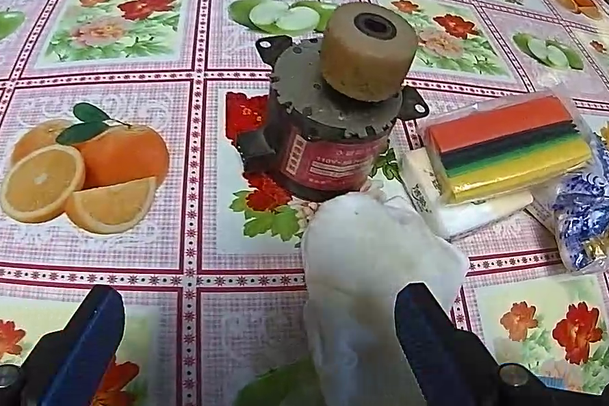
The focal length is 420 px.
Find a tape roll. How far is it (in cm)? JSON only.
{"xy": [368, 47], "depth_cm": 13.1}
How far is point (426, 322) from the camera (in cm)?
9.3
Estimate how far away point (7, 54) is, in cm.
24.4
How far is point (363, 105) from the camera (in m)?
0.165
